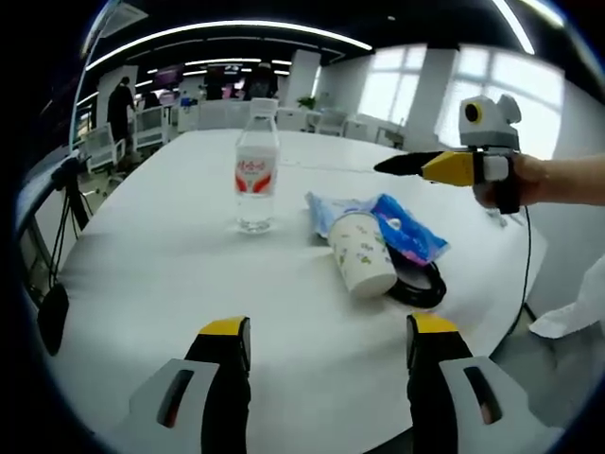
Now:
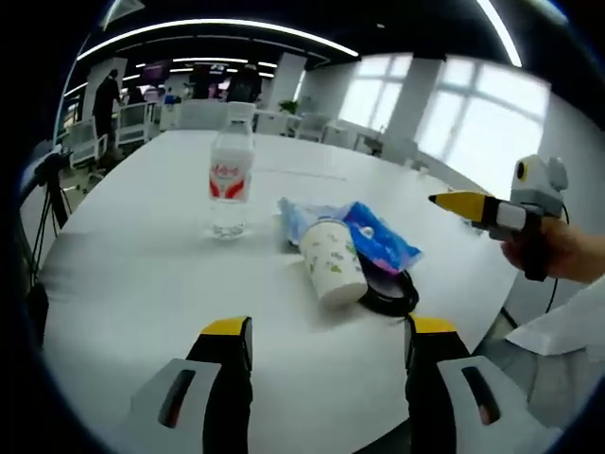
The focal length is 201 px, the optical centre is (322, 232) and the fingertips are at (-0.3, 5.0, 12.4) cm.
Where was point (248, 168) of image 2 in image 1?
[274, 163]
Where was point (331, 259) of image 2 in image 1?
[361, 250]
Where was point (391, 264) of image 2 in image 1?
[419, 255]
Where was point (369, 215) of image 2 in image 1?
[396, 206]
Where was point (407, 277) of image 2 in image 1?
[435, 268]
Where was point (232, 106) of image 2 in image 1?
[255, 103]
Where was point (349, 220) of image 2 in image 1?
[377, 211]
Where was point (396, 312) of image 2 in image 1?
[424, 304]
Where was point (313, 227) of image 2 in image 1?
[341, 219]
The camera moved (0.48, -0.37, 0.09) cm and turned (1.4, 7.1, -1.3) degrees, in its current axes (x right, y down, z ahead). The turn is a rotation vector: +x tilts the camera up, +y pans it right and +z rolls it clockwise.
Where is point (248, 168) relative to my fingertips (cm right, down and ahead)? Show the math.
Same point in image 1: (274, 163)
Lens distortion: small
Corrected for the turn = (274, 163) rotated by (-1.4, -7.1, 1.3) degrees = (249, 165)
Disparity in y = 165 − 168 = -3 px, too small to triangulate
Depth by eye ≈ 21.4 cm
Right of the camera ≈ -8.6 cm
Down from the camera ≈ -7.4 cm
Offset = (right, down, depth) − fingertips = (-8.6, -7.4, 21.4) − (-0.3, 5.0, 12.4) = (-8.3, -12.4, 9.0) cm
Between the fingers? no
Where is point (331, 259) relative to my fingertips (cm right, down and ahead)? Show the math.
Same point in image 1: (361, 250)
Lens distortion: small
Corrected for the turn = (361, 250) rotated by (-1.4, -7.1, 1.3) degrees = (335, 255)
Disparity in x = 335 − 331 = 4 px, too small to triangulate
Depth by eye ≈ 20.0 cm
Right of the camera = (x − centre x) × depth ÷ focal length = (331 − 322) × 20.0 ÷ 201 = 0.9 cm
Down from the camera = (y − centre y) × depth ÷ focal length = (259 − 232) × 20.0 ÷ 201 = 2.7 cm
Offset = (right, down, depth) − fingertips = (0.9, 2.7, 20.0) − (-0.3, 5.0, 12.4) = (1.2, -2.3, 7.6) cm
Between the fingers? no
